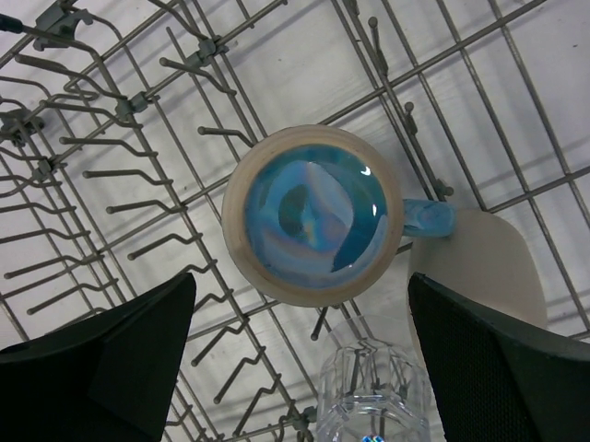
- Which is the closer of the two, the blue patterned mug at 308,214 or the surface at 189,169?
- the blue patterned mug at 308,214
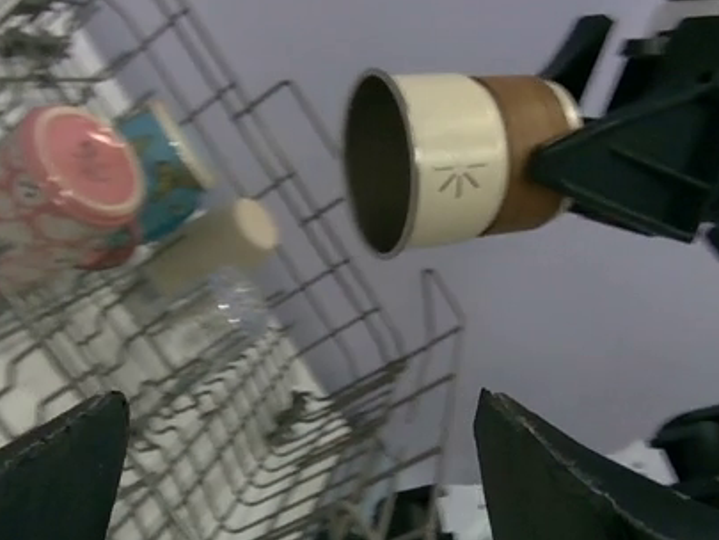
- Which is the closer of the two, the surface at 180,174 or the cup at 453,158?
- the cup at 453,158
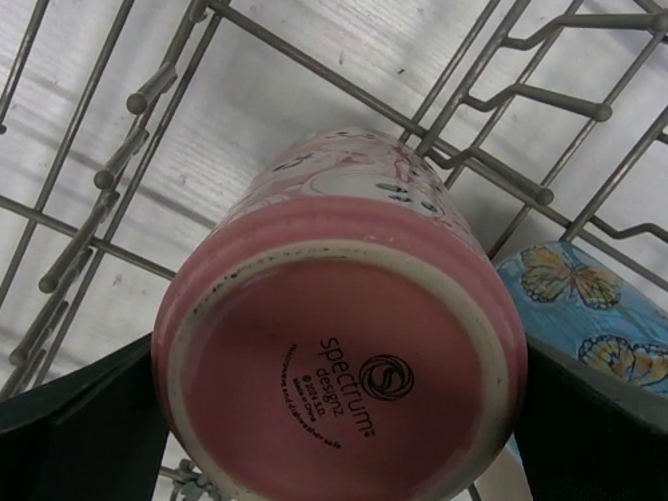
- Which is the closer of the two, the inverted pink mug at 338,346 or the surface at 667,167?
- the inverted pink mug at 338,346
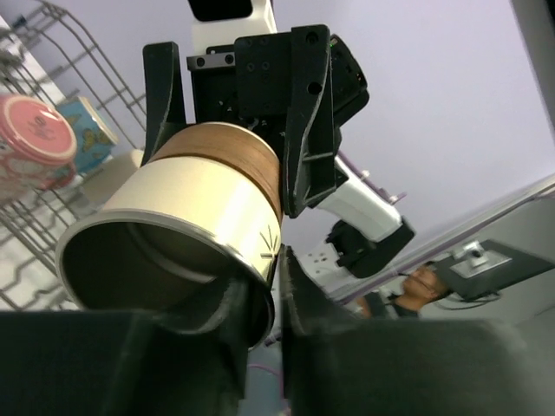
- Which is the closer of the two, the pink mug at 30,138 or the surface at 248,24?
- the surface at 248,24
